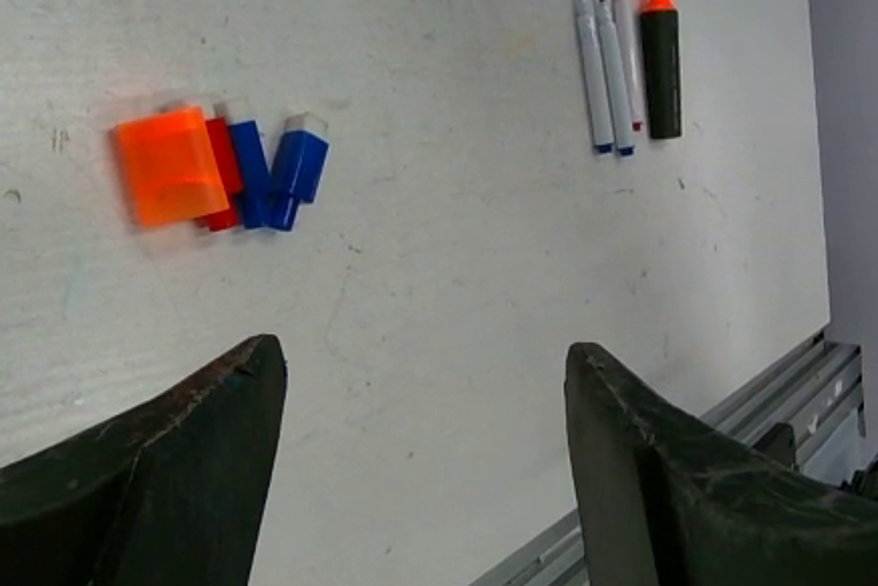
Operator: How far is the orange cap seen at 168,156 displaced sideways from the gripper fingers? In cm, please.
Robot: 7.5 centimetres to the left
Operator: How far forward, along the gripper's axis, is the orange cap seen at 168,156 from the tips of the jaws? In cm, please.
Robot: Around 8.4 centimetres
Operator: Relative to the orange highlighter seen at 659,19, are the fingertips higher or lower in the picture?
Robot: Lower
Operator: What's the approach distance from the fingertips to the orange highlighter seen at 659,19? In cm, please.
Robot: Around 30.9 centimetres
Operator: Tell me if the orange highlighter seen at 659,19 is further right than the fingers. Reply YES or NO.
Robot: YES
